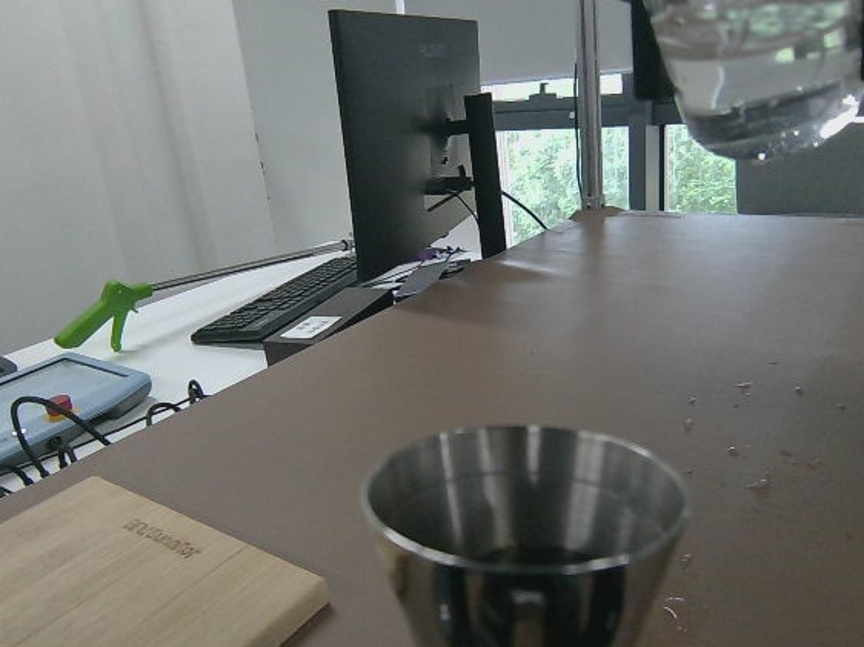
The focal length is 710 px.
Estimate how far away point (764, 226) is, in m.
1.101
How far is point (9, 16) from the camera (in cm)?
226.8
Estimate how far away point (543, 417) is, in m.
0.586
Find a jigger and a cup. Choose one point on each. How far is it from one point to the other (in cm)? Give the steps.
Jigger: at (525, 546), depth ≈ 12.4 cm
Cup: at (757, 48), depth ≈ 16.6 cm
Gap across the image ≈ 11.9 cm
Depth gap = 16.6 − 12.4 = 4.2 cm
Total distance = √(gap across the image² + depth gap²) = √(11.9² + 4.2²) = 12.6 cm
